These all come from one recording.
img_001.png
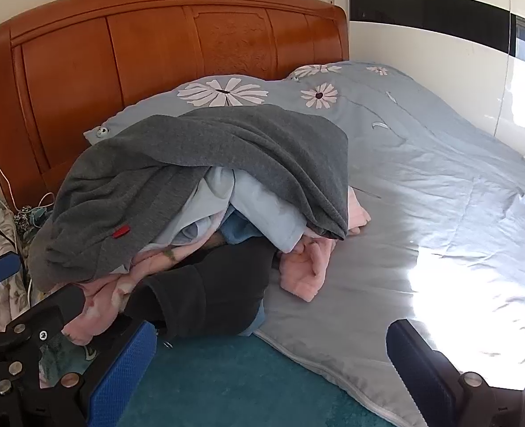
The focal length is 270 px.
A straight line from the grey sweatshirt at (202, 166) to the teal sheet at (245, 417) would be 27.8 centimeters long.
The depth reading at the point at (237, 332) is 30.2 centimeters.
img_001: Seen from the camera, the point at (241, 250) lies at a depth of 32.0 centimeters.
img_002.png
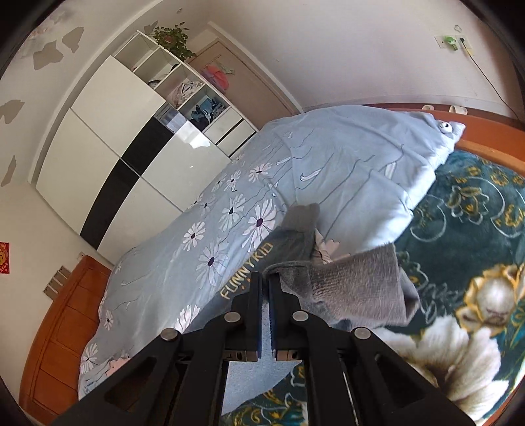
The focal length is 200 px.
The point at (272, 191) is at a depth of 61.1 centimeters.
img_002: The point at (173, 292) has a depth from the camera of 71.8 centimeters.
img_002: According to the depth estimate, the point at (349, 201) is 34.3 centimeters from the camera.
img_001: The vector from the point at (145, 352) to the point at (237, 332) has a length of 22.7 centimeters.
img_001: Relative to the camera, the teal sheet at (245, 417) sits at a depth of 23.5 centimeters.
